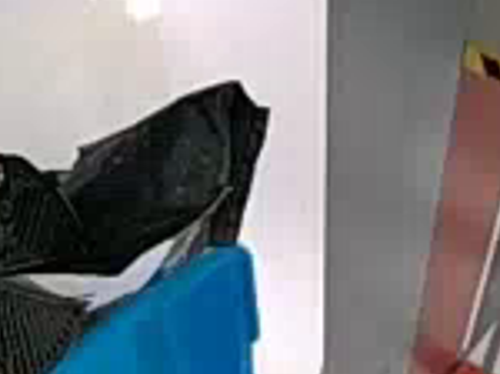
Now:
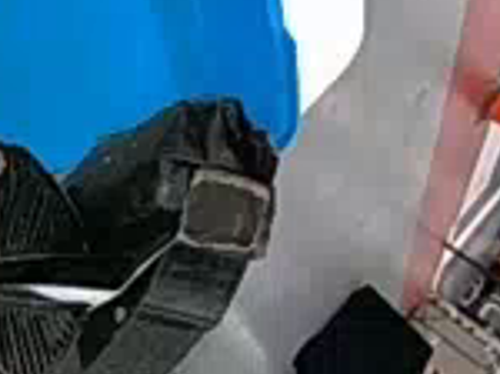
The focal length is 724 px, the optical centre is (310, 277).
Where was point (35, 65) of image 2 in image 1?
out of view
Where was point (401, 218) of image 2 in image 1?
out of view
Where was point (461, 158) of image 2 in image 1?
out of view
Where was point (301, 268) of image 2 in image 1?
out of view
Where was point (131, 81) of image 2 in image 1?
out of view
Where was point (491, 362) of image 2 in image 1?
out of view
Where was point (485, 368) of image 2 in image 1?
out of view
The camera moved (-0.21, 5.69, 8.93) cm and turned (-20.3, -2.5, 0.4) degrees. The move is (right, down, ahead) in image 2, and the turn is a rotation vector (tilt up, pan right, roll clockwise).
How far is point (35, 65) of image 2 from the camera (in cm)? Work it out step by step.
In image 1: out of view, so can't triangulate
Depth ≈ 43.6 cm
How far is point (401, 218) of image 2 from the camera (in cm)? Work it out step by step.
In image 1: out of view, so can't triangulate
Depth ≈ 487.8 cm
